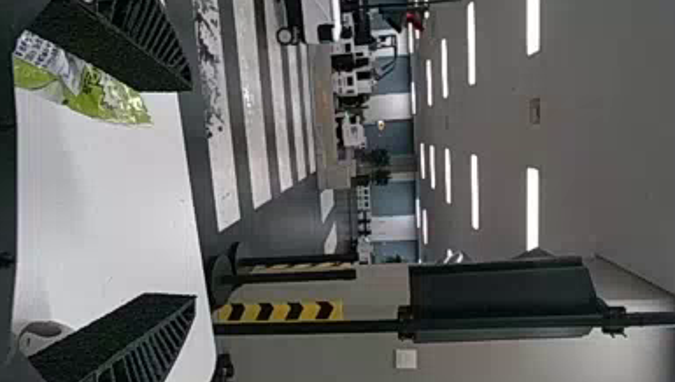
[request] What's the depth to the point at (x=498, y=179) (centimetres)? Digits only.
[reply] 515.3
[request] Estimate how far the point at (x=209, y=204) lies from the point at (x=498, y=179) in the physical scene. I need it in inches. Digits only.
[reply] 160.7
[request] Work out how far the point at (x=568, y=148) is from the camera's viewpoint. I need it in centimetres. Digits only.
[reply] 323.4
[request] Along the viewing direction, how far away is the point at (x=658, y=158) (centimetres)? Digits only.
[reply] 222.7
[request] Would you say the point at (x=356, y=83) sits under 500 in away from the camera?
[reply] yes
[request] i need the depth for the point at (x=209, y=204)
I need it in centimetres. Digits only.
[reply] 237.9
